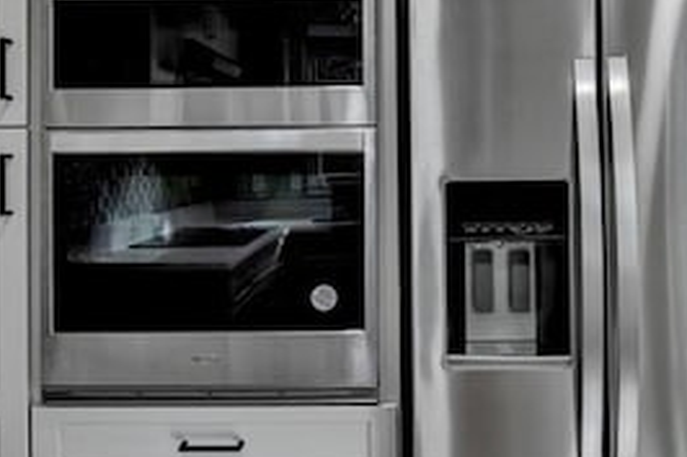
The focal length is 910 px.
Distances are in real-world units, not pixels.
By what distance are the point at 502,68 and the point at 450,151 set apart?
0.21 metres

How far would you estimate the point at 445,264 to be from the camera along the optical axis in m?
1.96

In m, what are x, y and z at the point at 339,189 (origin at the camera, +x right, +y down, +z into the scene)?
(0.00, -0.09, 2.06)

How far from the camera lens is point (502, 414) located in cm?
196

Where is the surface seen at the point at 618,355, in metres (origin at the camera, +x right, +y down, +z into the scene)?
(0.57, 0.26, 1.85)

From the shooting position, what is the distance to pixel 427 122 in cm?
193

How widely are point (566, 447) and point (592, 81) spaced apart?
781mm

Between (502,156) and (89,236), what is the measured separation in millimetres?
961

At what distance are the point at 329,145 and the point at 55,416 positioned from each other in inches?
34.7

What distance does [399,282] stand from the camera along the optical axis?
82.4 inches

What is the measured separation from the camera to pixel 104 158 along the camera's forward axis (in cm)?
210

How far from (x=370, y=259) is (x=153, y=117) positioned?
59 cm

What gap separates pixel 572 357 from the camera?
1.92 meters

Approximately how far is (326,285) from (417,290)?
0.23 metres

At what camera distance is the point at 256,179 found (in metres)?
2.08

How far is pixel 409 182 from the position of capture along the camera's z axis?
2051 millimetres

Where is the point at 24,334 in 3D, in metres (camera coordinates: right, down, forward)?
(-0.72, 0.24, 2.17)

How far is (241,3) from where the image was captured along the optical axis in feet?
6.73
